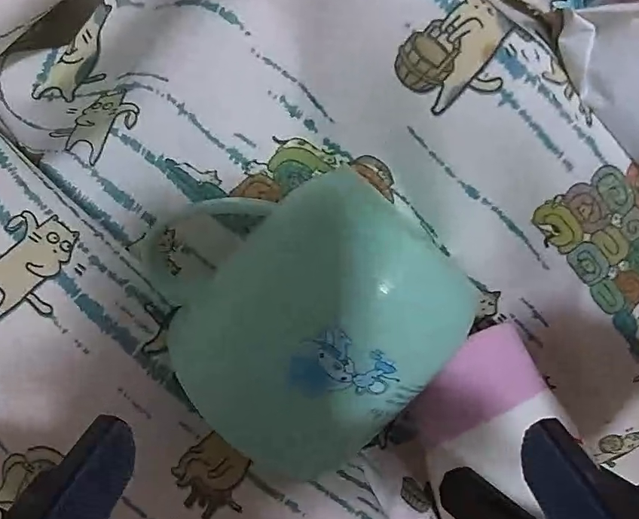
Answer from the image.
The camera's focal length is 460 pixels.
the point at x=417, y=288/the point at x=145, y=285 farther from lens: the point at x=145, y=285
deeper of the point at x=143, y=251 and the point at x=428, y=87: the point at x=143, y=251
camera-to-mint green mug at x=320, y=340 distance: 135 mm
